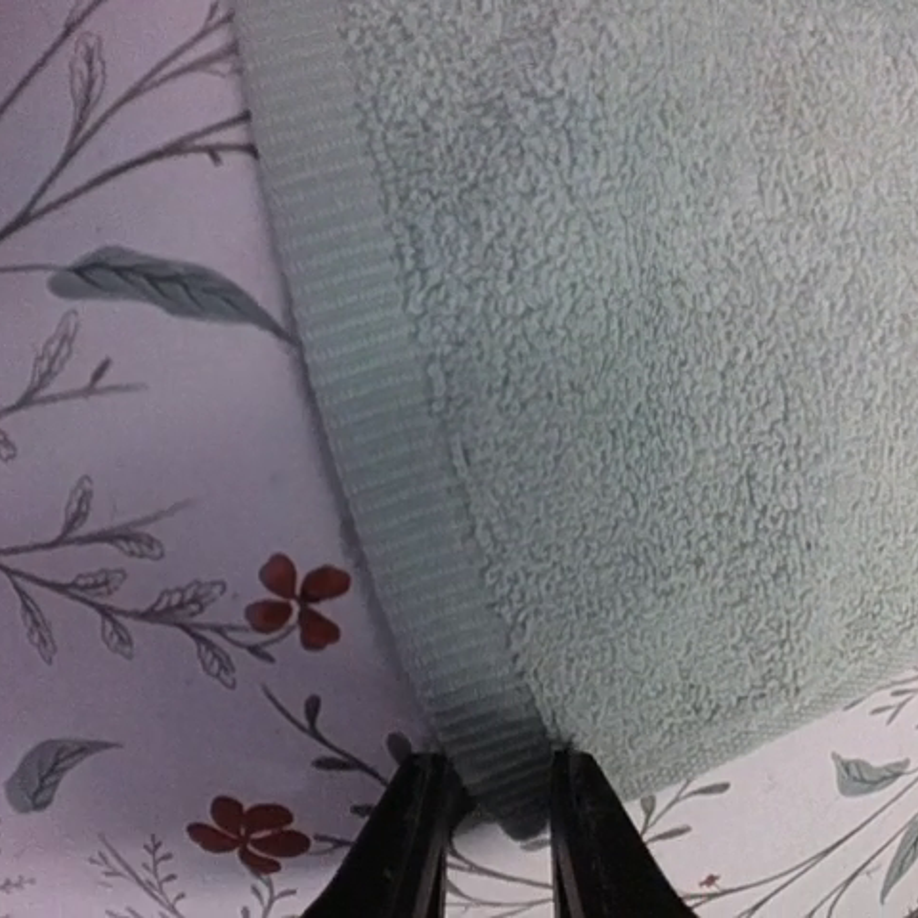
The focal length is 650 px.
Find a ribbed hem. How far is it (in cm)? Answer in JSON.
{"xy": [322, 192], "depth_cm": 7.7}
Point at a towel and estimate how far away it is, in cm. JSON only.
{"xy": [704, 324], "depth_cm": 8.8}
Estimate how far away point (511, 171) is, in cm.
8.1
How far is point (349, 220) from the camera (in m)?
0.08
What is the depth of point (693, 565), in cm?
9.4
